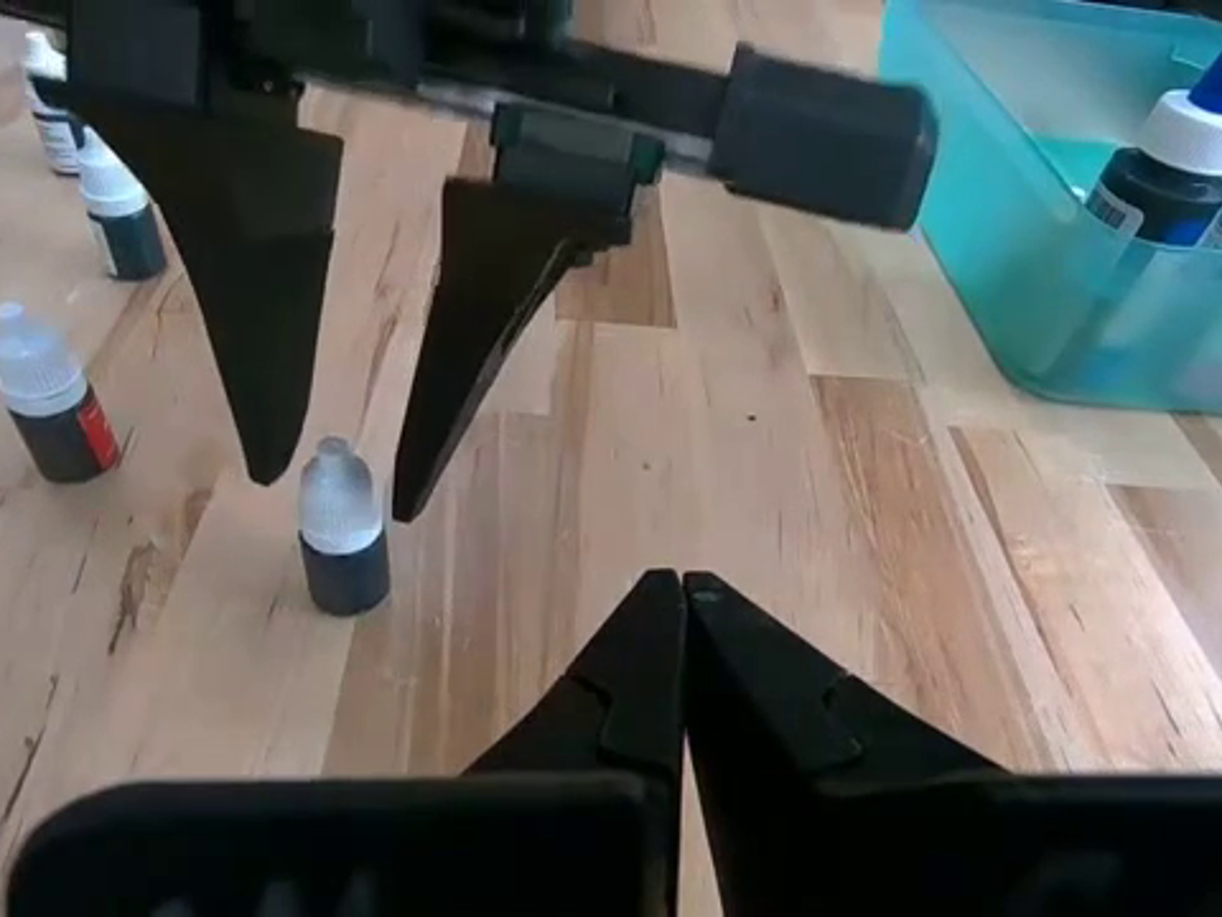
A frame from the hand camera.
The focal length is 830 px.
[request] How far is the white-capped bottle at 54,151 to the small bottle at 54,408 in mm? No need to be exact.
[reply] 170
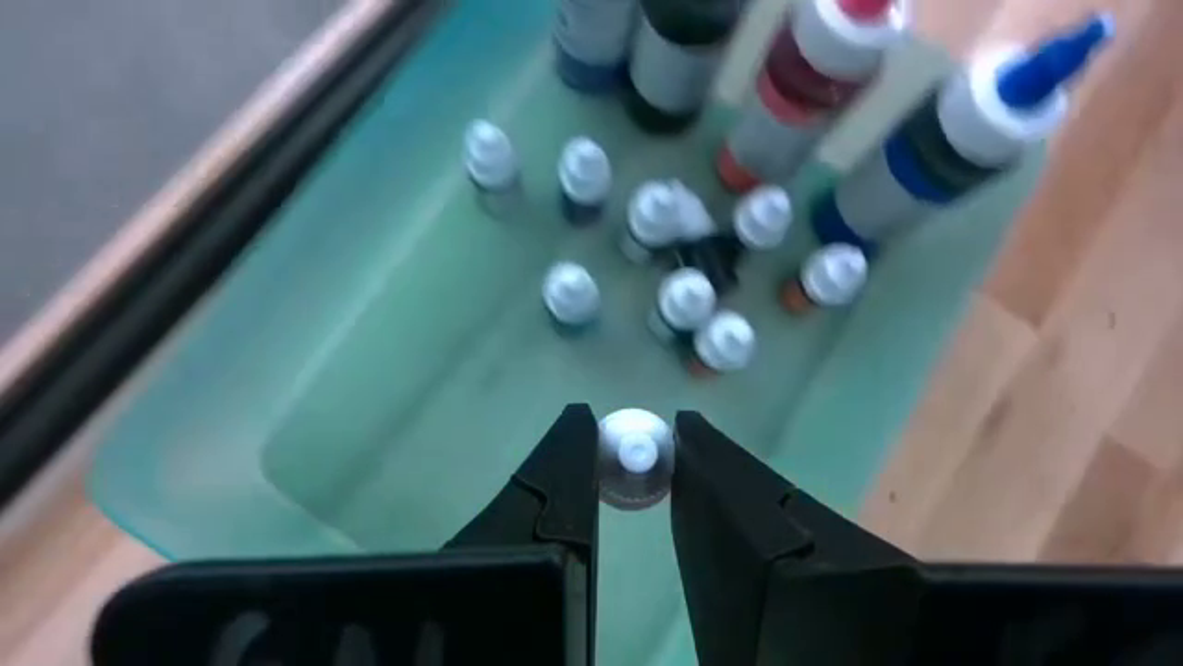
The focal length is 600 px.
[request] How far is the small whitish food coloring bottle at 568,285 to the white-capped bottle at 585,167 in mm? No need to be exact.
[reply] 44
